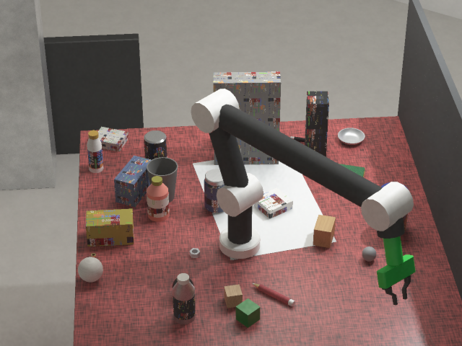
distance the block located at x=247, y=313 to the box located at x=274, y=203 ... 0.47 m.
the bowl located at x=351, y=135 range from camera ... 3.74 m.
range the point at x=400, y=60 to the point at x=61, y=54 ... 1.75 m.
